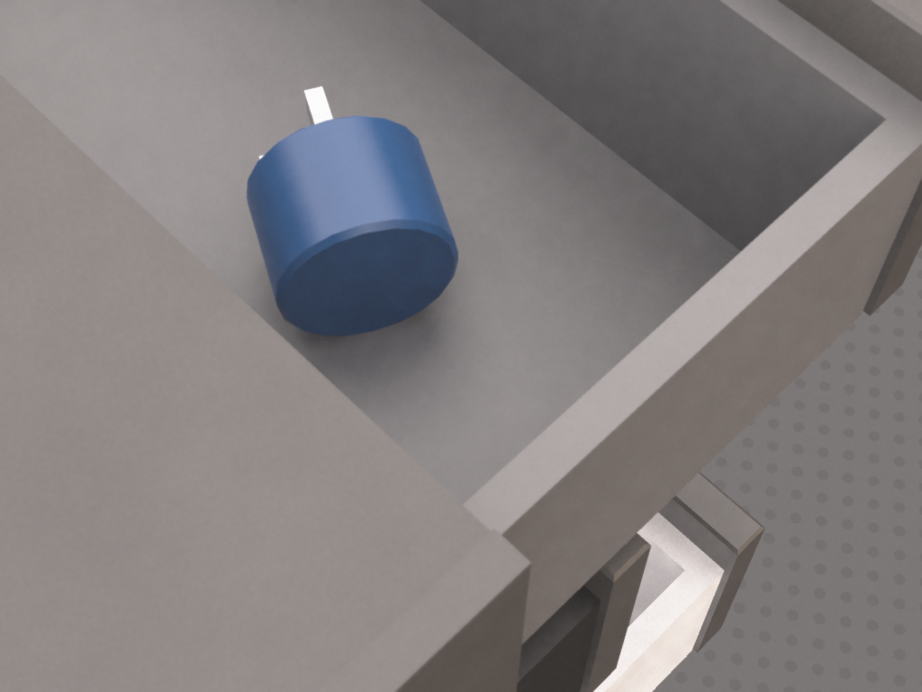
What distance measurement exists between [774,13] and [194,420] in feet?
0.47

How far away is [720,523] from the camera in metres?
0.44

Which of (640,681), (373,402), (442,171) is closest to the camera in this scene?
(373,402)

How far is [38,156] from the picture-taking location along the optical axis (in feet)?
0.84

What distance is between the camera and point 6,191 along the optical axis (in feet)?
0.83

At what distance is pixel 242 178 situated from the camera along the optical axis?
0.37m

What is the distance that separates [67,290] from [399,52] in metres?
0.16

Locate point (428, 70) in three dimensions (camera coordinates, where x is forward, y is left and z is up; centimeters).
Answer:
(38.4, 0.8, 6.7)

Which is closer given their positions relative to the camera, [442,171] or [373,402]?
[373,402]

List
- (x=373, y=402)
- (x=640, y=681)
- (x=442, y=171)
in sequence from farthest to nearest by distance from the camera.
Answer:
(x=640, y=681)
(x=442, y=171)
(x=373, y=402)

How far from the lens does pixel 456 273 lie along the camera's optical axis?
35.5cm

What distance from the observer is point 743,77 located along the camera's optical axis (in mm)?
315

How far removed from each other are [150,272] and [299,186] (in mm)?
79

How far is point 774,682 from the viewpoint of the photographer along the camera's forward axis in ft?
2.34

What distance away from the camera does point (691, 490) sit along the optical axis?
0.45 meters

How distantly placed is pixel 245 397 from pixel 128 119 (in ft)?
0.53

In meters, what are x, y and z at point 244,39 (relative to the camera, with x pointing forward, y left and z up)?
(0.388, 0.054, 0.076)

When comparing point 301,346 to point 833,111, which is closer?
point 833,111

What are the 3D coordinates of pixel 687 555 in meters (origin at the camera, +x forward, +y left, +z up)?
(0.454, -0.066, -0.061)

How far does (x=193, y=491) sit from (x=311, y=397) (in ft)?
0.07

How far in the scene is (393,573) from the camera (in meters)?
0.22

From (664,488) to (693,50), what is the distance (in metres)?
0.09
